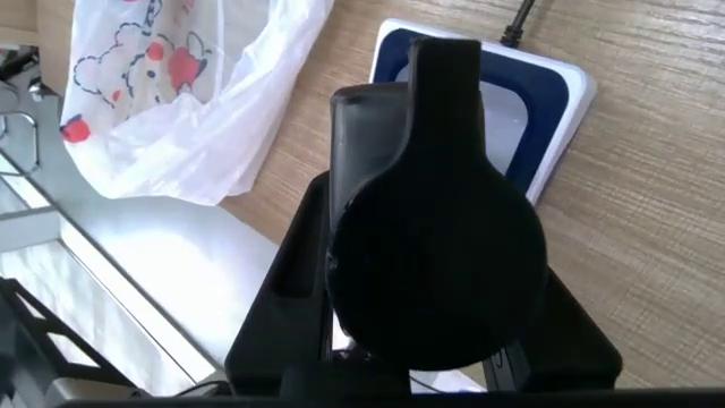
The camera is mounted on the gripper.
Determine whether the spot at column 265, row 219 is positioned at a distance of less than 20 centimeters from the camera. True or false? False
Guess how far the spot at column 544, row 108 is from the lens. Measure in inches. About 5.6 inches
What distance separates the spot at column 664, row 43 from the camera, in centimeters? About 17.0 centimeters
